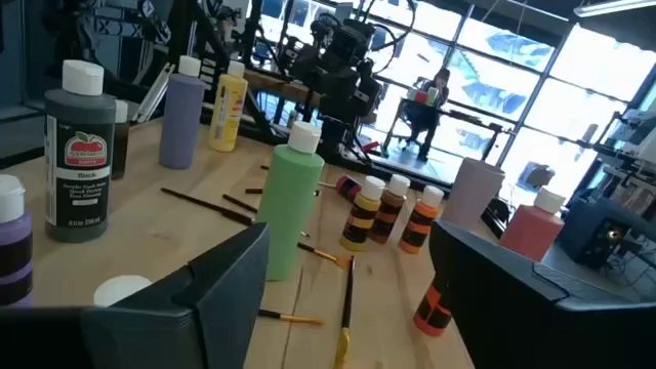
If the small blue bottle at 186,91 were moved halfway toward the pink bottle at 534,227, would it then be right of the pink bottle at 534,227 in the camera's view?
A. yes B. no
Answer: B.
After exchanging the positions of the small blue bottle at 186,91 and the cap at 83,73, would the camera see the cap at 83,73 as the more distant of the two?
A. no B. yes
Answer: B.
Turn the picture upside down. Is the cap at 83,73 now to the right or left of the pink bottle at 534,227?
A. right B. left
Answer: A.
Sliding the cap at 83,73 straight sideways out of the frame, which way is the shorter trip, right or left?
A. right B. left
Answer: B.
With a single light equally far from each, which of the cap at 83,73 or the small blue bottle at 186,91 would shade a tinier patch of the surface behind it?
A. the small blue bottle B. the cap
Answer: B.
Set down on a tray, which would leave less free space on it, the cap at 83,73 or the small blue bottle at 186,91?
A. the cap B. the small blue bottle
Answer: B.
